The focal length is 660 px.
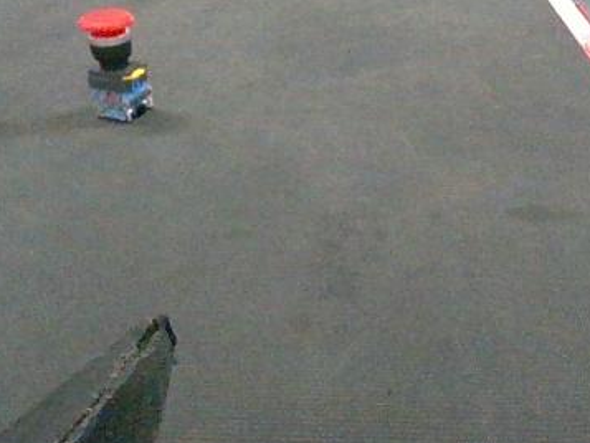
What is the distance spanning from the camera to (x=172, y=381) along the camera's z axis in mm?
314

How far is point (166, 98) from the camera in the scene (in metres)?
0.568

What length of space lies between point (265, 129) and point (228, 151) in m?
0.042

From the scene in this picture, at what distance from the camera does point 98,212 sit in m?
0.427

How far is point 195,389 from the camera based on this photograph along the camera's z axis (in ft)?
1.011

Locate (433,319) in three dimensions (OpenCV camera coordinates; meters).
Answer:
(0.070, 0.049, 0.330)

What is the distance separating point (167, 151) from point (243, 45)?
0.762 ft

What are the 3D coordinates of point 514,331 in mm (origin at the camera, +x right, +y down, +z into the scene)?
(108, 54, 320)

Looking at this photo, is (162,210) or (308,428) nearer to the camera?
(308,428)

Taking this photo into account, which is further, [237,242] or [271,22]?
[271,22]

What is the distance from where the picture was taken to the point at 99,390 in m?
0.086

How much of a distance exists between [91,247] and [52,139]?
0.150 metres

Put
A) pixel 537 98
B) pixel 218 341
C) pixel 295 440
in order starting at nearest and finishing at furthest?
pixel 295 440 < pixel 218 341 < pixel 537 98

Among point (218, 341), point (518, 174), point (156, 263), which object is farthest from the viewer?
point (518, 174)

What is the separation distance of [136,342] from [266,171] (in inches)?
14.52

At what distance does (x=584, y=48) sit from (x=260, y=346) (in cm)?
51.3

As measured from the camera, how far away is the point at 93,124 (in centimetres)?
53.1

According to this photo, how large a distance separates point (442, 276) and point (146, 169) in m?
0.224

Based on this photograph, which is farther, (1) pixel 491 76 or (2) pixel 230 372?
(1) pixel 491 76

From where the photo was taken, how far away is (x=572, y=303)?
33.4 centimetres

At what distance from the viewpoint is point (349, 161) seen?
0.468m

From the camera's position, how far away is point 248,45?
67.9 cm

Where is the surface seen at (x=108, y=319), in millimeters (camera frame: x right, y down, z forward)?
(-92, 49, 348)
